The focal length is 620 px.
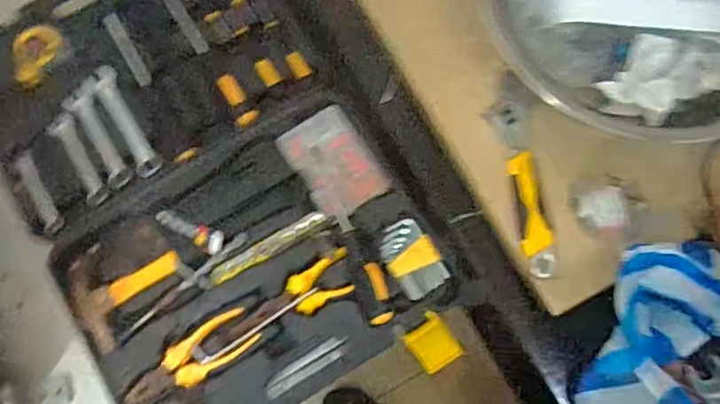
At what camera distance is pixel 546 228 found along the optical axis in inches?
22.42

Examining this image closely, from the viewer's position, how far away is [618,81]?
1.904ft

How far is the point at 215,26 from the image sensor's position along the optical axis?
27.60 inches

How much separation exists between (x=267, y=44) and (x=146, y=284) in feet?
0.971

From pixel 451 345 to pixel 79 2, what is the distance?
569 millimetres

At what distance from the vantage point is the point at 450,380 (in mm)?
1113

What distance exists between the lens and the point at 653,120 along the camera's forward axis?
57.7 centimetres

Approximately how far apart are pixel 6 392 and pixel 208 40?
420 mm

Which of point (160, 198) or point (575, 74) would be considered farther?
point (160, 198)

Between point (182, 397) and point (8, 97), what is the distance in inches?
14.99

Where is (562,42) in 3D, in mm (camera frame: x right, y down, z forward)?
(199, -156, 603)

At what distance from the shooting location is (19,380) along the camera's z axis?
2.034ft

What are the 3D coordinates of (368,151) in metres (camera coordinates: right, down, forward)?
(0.009, -0.054, 0.661)

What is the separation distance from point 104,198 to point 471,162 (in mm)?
388

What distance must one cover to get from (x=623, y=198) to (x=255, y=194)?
0.367m

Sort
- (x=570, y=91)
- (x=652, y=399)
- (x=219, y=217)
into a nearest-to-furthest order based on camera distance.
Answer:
1. (x=652, y=399)
2. (x=570, y=91)
3. (x=219, y=217)

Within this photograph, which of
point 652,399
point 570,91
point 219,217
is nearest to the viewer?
point 652,399

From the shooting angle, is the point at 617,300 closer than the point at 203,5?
Yes

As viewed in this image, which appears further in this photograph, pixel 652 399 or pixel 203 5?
pixel 203 5

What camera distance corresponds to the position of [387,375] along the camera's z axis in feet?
4.462

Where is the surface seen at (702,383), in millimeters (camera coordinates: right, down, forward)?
(302, 160, 542)

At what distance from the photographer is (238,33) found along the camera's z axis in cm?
70.0

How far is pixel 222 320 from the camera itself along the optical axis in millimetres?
625
